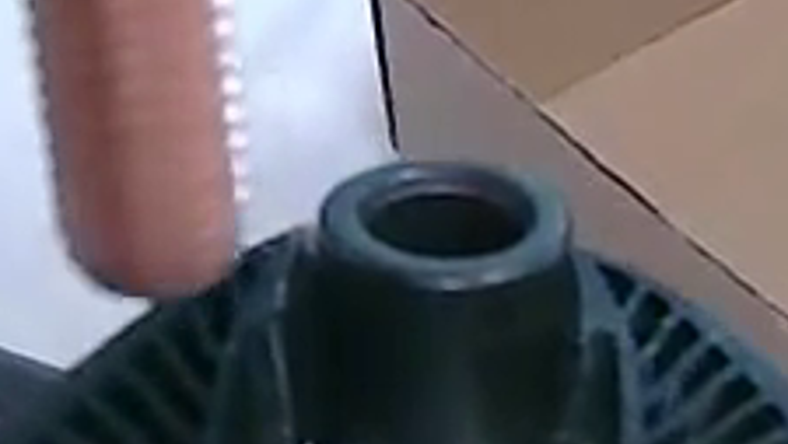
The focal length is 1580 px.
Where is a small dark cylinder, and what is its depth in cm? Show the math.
Position in the image: (439, 281)
Endpoints: (316, 416), (555, 416)
Apparent size = 555 − 316 = 239 px
Physical size ≈ 1.8 cm
Depth = focal length × physical size / apparent size = 1580 × 1.8 / 239 = 11.9 cm
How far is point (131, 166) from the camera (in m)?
0.076
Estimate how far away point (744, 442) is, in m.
0.102
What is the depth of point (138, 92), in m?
0.075
